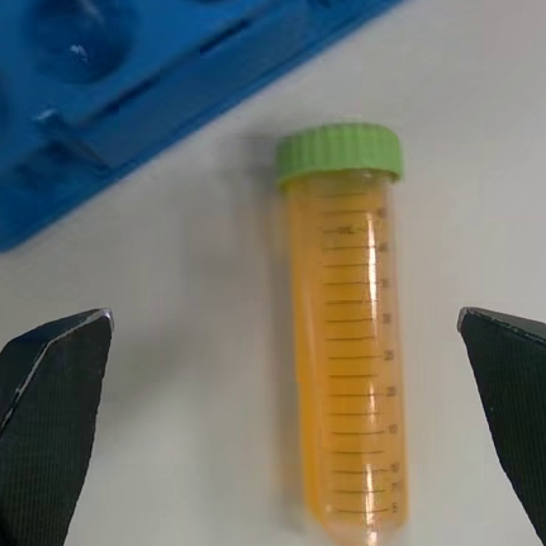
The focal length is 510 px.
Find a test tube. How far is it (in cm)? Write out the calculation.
Position in the image: (340, 170)
Edge pixels: (296, 355), (400, 354)
Size in pixels = √((400 − 296)² + (355 − 354)²) = 104 px
True size ≈ 2.8 cm
Distance from the camera = focal length × true size ÷ size in pixels = 510 × 2.8 ÷ 104 = 13.7 cm
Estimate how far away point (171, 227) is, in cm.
16.1
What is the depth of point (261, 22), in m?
0.125
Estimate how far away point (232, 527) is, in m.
0.152
